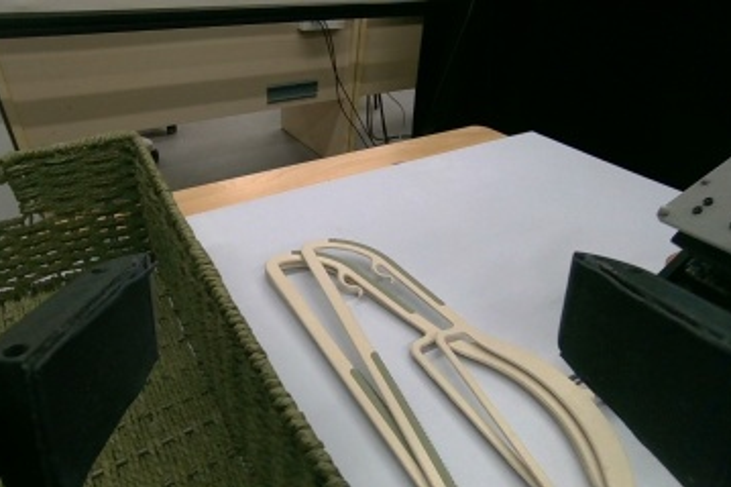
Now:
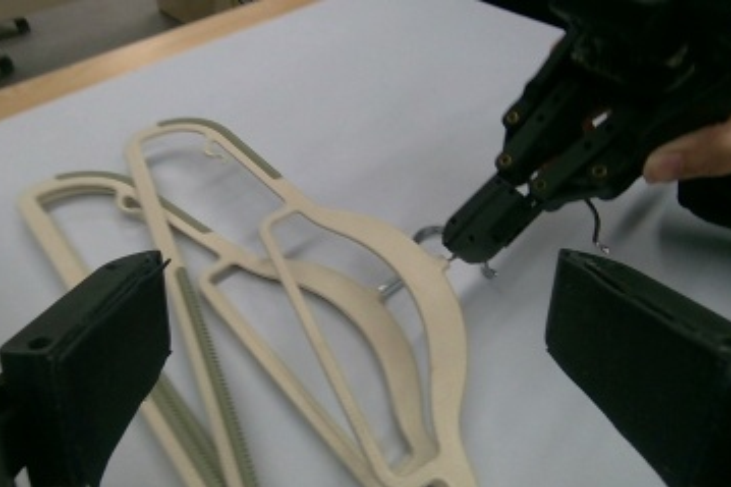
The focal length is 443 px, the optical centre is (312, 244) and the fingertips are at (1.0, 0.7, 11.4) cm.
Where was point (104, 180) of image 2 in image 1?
[328, 260]
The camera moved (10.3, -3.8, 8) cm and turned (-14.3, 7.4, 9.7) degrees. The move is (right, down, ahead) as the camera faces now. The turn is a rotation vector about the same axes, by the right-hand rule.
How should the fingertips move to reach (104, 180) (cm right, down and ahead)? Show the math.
In image 1: (328, 260)
Lens distortion: small
Without the rotation = (328, 260) rotated by (14.3, -7.4, -9.7) degrees = (263, 150)
Parallax in x = 263 − 104 = 159 px
Pixels from centre = 263 − 312 = -49 px
Depth = (focal length × move right − pixels from centre × move ahead) / parallax = (443 × 10.3 − (-49) × 8) / 159 = (4562.9 − (-392)) / 159 = 4954.9 / 159 = 31.2 cm
Right of the camera = (x − centre x) × depth / focal length = (104 − 312) × 31.2 / 443 = -14.6 cm
Down from the camera = (y − centre y) × depth / focal length = (180 − 244) × 31.2 / 443 = -4.5 cm
From the fingertips = (right, down, depth) − fingertips = (-14.6, -4.5, 31.2) − (1.0, 0.7, 11.4) = (-15.6, -5.2, 19.8) cm
Between the fingers? no
